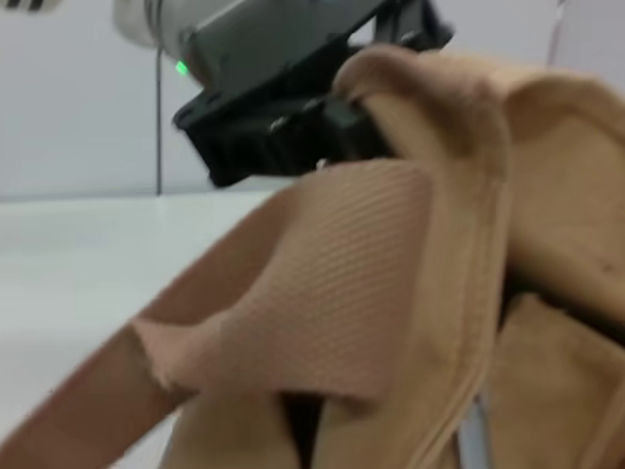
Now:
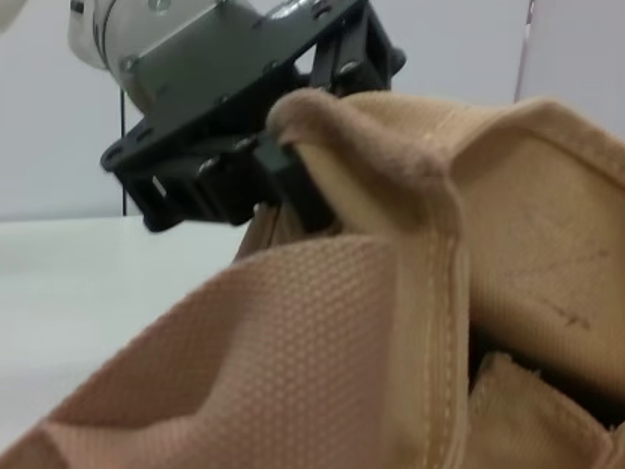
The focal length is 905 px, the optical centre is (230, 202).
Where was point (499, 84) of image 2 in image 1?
[531, 65]
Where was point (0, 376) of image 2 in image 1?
[46, 346]
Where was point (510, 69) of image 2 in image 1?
[542, 51]
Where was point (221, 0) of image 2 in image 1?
out of view
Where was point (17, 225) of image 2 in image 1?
[56, 203]
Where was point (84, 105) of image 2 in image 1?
[122, 86]
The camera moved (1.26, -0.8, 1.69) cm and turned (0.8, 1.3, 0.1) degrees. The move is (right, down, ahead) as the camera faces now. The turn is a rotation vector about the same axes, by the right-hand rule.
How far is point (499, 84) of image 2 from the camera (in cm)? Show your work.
Same point in image 1: (531, 65)
Lens distortion: small
With the camera's turn undone = (531, 65) rotated by (-0.8, -1.3, -0.1) degrees = (508, 78)
Parallax in x = 508 - 499 = 9 px, too small to triangulate
Estimated depth ≈ 93.0 cm
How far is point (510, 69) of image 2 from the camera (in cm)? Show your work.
Same point in image 1: (542, 51)
Lens distortion: small
With the camera's turn undone = (542, 51) rotated by (-0.8, -1.3, -0.1) degrees = (518, 65)
Parallax in x = 518 - 510 = 8 px, too small to triangulate
Estimated depth ≈ 92.6 cm
